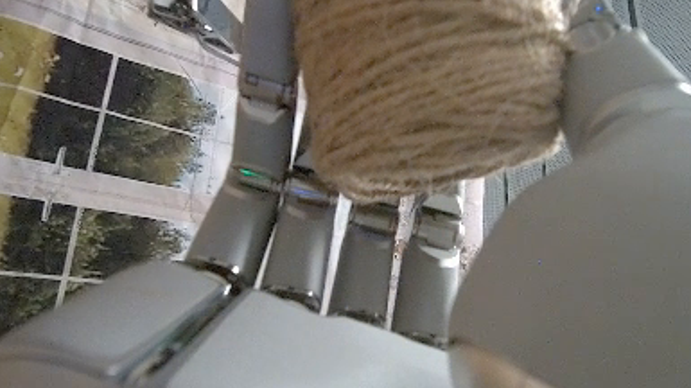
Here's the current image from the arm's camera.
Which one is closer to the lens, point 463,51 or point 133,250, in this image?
Point 463,51, I think.
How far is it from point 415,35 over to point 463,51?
Best guess: 1.0 cm.
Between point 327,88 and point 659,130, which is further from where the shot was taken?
Point 327,88 is more distant.
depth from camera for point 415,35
Roughly 7.8 cm.
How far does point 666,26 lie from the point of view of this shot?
Maybe 122.8 cm.
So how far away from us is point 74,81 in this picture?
I'd say 54.1 cm.
